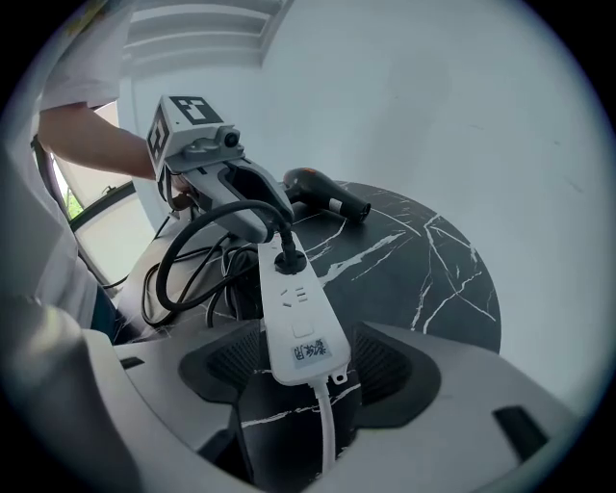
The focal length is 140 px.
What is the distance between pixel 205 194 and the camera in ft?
0.35

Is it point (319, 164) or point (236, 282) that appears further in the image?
point (319, 164)

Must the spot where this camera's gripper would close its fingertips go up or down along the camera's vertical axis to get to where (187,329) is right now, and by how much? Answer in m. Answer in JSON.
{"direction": "down", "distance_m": 0.033}

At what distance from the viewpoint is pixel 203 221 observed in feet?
0.23

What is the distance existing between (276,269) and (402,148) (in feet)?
1.90

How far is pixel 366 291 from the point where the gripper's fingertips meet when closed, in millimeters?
89

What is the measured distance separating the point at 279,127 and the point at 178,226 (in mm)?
875

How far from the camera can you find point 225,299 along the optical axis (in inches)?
5.50

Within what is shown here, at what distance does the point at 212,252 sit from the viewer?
0.21 metres

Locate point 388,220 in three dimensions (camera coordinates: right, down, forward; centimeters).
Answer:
(18.0, -6.4, 29.1)

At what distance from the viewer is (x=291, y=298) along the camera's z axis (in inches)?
4.68

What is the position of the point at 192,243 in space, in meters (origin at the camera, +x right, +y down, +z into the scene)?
(-0.231, -0.012, 0.248)

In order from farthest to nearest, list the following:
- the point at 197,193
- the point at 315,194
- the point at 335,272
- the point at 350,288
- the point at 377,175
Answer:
1. the point at 377,175
2. the point at 315,194
3. the point at 335,272
4. the point at 350,288
5. the point at 197,193

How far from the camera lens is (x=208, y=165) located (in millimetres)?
119

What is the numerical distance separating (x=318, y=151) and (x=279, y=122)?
1.287 feet

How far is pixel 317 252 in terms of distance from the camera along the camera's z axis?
0.21m

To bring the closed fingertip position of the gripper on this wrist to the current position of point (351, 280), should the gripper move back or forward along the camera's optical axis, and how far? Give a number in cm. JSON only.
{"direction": "forward", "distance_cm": 6.1}

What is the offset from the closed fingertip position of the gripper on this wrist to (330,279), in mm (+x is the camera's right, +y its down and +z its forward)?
(36, -16, 64)

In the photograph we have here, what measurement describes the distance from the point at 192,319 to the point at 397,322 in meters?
0.22

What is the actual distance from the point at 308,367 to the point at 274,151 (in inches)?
45.26

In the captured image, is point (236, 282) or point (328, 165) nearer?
point (236, 282)

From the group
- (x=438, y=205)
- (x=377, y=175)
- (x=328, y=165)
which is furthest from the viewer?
(x=328, y=165)

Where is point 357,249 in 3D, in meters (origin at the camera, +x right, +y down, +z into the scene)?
(0.077, 0.001, 0.213)

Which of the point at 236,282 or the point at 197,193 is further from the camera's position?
the point at 236,282

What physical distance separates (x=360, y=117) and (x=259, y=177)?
0.59m

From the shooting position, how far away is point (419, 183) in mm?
404

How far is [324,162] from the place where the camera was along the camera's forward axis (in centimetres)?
66.8
